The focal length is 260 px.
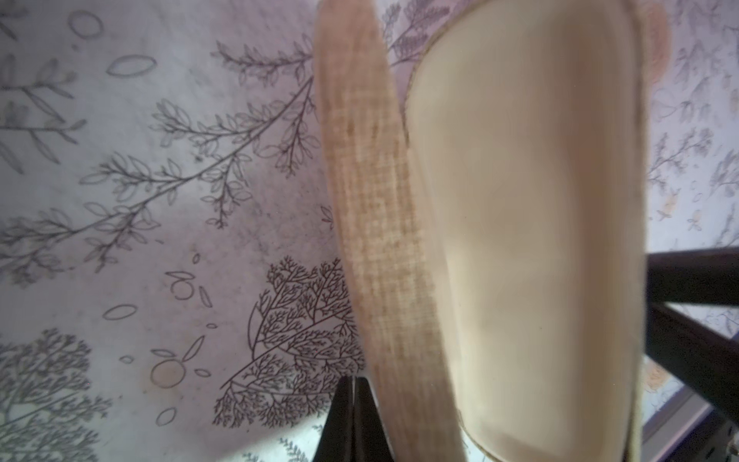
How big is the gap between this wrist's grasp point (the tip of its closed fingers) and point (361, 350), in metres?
0.012

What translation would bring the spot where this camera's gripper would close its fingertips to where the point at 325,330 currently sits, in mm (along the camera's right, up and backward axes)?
(-13, 18, -2)

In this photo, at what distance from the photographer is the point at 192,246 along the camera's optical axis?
0.080 metres

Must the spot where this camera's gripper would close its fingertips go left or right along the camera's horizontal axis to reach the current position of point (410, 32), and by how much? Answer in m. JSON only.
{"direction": "right", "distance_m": 0.018}

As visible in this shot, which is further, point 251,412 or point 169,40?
point 251,412

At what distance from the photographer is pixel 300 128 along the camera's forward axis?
8.5 cm

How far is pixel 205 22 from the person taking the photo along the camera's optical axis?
0.073 meters

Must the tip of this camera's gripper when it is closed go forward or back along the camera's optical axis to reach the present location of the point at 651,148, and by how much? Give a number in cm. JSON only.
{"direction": "forward", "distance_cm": 4.9}

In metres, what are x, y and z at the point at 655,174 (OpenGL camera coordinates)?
(0.172, 0.035, -0.150)

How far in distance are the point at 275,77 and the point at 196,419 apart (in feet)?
0.354

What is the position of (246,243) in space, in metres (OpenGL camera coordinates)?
(-0.037, -0.001, -0.085)

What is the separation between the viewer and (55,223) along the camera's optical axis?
0.069 meters

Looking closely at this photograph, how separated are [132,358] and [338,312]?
0.065 m

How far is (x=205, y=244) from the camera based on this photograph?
81mm

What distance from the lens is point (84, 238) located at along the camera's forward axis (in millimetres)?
71

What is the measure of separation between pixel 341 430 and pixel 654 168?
0.210m

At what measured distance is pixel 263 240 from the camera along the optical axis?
0.086m

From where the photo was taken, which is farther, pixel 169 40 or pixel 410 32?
pixel 410 32

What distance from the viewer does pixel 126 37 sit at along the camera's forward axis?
68mm

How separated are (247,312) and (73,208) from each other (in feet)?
0.174

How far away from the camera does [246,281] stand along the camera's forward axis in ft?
0.282

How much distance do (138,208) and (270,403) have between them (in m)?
0.074

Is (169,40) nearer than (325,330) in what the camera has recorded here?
Yes

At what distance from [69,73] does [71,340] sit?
6.7cm

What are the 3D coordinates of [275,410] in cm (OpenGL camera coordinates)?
(-3.1, -5.9, -9.5)
